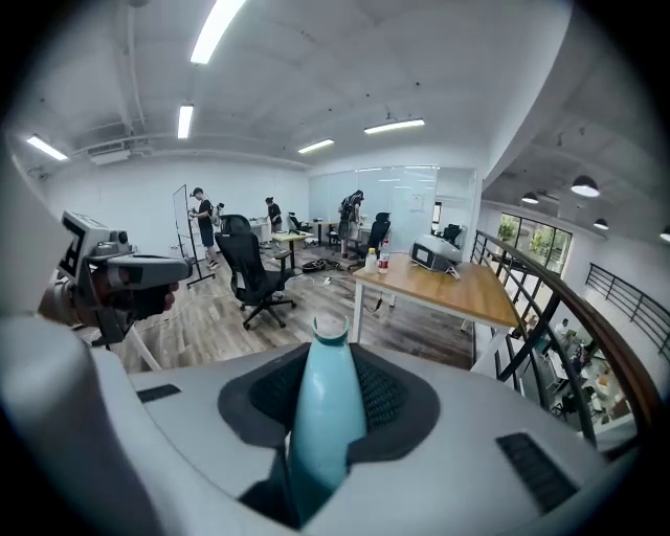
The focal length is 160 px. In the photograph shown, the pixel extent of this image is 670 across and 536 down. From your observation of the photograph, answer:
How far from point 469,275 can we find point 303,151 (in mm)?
4961

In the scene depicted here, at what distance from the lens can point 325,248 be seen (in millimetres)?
4740

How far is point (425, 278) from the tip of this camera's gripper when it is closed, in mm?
1090

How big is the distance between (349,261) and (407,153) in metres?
3.170

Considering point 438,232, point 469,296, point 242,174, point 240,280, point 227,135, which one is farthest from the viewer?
point 438,232

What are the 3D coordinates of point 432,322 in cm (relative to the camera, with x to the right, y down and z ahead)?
(117.5, 68.1, 165.4)

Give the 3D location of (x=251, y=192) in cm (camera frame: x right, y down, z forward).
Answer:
(-260.9, -233.8, 442.5)

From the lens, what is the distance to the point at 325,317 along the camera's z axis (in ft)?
5.892

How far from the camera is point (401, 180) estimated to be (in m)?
3.701

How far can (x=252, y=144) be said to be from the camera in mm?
3667

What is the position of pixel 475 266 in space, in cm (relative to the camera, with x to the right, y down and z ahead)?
(136.4, 0.5, 123.1)

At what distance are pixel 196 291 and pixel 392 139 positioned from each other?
5.547 metres

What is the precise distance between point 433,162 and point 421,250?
340.1cm

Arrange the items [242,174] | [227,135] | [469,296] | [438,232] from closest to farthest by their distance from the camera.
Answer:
[469,296]
[227,135]
[242,174]
[438,232]

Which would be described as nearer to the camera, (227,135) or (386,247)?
(386,247)

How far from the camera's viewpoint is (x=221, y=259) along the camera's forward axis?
3.764 metres

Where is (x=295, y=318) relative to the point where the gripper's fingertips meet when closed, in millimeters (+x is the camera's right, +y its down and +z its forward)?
(-442, 564, 1662)

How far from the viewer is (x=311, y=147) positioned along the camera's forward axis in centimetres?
369.2

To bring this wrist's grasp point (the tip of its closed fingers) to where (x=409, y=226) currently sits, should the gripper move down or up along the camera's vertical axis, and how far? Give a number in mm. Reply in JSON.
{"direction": "up", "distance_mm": 1095}

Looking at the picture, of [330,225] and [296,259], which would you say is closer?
[296,259]

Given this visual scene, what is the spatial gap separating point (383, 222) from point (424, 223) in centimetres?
181.6

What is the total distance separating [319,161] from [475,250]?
568.3cm

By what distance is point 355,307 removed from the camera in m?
1.187

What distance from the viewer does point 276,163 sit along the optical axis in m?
4.756

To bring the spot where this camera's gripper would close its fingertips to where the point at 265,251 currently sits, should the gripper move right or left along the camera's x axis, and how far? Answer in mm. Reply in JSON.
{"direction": "left", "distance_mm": 2060}

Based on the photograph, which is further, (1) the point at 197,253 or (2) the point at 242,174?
(2) the point at 242,174

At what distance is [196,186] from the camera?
3224 millimetres
